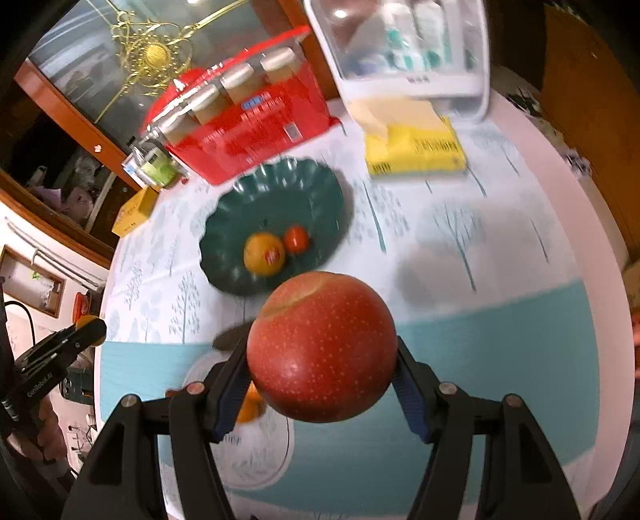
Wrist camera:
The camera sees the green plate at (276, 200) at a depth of 14.6 in.
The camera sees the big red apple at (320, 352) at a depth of 3.2 in.
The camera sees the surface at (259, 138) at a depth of 14.8 in.
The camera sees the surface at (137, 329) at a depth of 15.7 in.
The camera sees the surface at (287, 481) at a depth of 8.4 in.
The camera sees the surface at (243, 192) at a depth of 15.7 in.
